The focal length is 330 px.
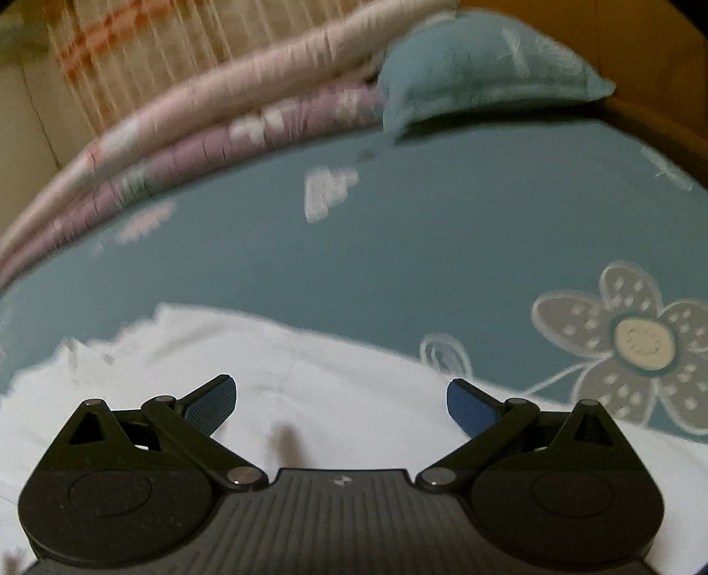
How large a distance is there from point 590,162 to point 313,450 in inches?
16.94

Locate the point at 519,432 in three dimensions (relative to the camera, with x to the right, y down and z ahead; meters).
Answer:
(0.046, 0.033, 0.072)

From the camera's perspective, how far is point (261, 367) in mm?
204

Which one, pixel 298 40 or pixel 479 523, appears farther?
pixel 298 40

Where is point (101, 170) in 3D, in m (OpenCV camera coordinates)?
(-0.566, -0.316, 0.575)

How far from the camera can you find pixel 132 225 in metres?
0.555

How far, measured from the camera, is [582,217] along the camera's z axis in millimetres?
229

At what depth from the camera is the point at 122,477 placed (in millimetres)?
48

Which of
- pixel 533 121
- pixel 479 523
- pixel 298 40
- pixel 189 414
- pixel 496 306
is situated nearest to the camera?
pixel 479 523

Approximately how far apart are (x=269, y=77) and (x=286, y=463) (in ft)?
2.048

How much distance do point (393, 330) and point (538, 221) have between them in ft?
0.552

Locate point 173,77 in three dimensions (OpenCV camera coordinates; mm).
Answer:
(-1087, -1457, 1539)

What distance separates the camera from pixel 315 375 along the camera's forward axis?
190 mm

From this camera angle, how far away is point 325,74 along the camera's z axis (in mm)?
513

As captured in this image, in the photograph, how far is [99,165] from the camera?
22.19 inches

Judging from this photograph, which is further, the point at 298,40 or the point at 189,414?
the point at 298,40

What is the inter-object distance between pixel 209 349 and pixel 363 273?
5.06 inches

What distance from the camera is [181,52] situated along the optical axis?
1433 mm

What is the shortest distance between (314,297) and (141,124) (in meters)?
0.621

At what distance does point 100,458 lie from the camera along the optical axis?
0.169 feet

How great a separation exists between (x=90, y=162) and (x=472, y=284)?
2.739ft

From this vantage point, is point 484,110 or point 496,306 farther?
point 484,110

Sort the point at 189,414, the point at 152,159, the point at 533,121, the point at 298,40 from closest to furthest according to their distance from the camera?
the point at 189,414 < the point at 533,121 < the point at 298,40 < the point at 152,159
